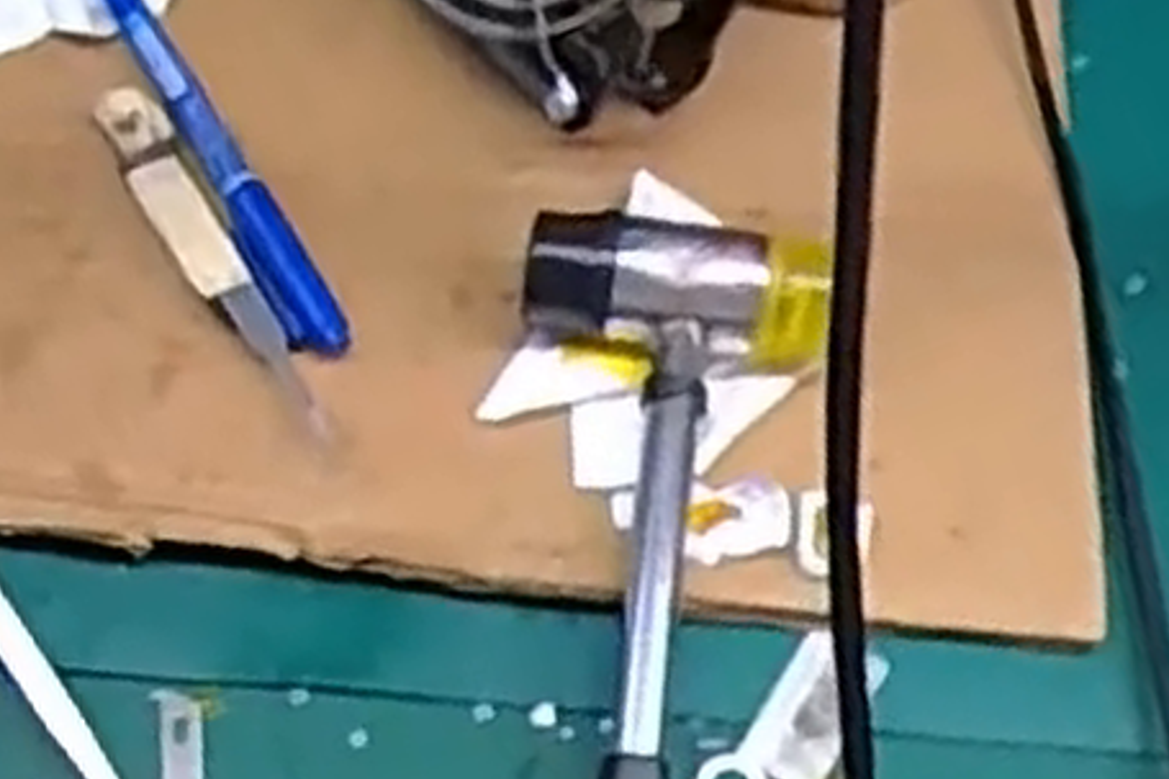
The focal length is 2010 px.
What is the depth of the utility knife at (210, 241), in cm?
49.1
